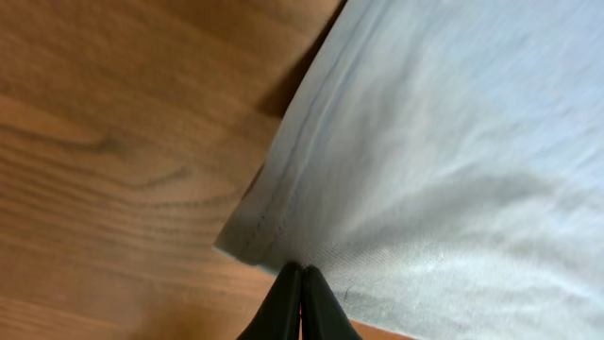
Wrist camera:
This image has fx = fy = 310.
### What is the distance between the camera and the spot at pixel 475,226 (inches)?
Roughly 7.2 inches.

### Range to the spot at pixel 28,33 (inches)?
Roughly 5.0 inches.

### State how much farther from the camera the spot at pixel 120,248 is than the spot at pixel 85,108. Give it in inches.
Roughly 1.2 inches.

### How far do you reckon the spot at pixel 475,226 is from the spot at pixel 85,108 (inches)?
Roughly 8.6 inches.

### Depth of the spot at pixel 230,316 from the viewer (inches)?
Roughly 7.8 inches.

### whats closer to the camera the spot at pixel 176,177 or the spot at pixel 416,322
The spot at pixel 176,177.

### How far is the spot at pixel 28,33 away from the spot at pixel 120,248 (inches)?
Roughly 4.4 inches.

